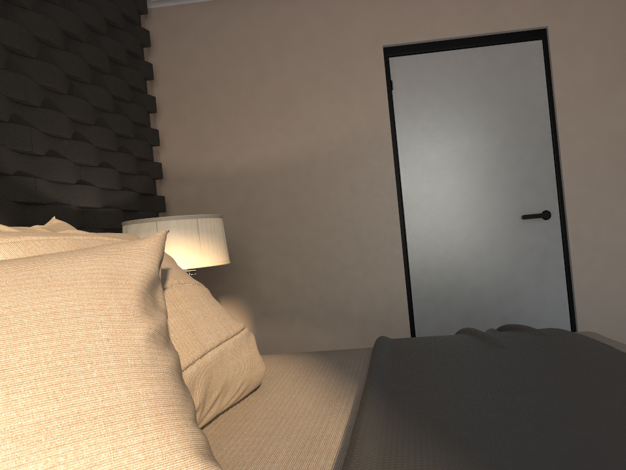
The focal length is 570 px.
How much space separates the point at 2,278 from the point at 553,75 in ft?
10.7

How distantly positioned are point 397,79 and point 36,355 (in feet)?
10.3

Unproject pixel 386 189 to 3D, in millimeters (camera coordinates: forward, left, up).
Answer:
(3459, -452, 280)

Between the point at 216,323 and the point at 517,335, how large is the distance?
894 millimetres

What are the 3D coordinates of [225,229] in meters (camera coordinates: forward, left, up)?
(3.64, 0.54, 0.03)

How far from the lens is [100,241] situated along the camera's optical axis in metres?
1.12

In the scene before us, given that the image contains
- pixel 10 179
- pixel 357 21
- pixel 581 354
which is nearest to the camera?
pixel 581 354

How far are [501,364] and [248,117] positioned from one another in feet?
8.89

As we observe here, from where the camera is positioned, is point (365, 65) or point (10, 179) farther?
point (365, 65)

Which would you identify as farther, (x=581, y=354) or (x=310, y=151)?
(x=310, y=151)

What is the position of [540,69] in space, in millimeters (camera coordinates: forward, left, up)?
(3334, -1379, 1006)

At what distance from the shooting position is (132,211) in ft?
10.5

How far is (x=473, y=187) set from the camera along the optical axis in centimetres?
341

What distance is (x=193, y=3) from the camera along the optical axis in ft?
12.0

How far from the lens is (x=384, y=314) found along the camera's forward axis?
3.47 m

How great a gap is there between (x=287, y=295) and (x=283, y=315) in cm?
13

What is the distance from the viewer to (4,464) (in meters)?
0.60

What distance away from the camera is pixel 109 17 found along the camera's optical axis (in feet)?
10.2

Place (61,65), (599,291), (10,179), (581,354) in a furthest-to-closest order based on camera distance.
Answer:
(599,291) → (61,65) → (10,179) → (581,354)

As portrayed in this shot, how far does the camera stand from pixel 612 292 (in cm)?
322

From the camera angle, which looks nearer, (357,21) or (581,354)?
(581,354)

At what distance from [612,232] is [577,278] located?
346 mm

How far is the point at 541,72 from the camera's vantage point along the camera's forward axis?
3.33 meters
